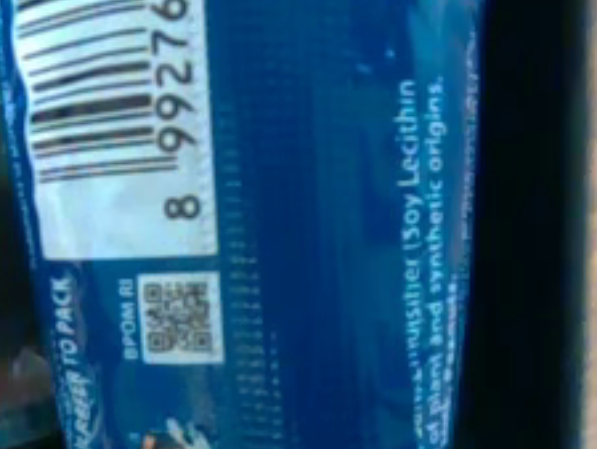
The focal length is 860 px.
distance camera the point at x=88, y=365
It's about 2.5 inches away.

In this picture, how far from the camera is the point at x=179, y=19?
It's 2.3 inches away.

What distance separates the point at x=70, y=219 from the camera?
It's roughly 2.4 inches from the lens.

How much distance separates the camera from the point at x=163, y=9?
About 2.3 inches from the camera.

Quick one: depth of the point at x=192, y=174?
Roughly 2.3 inches.

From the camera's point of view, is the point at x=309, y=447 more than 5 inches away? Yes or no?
no

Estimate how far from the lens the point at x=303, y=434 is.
Its depth is about 2.4 inches.

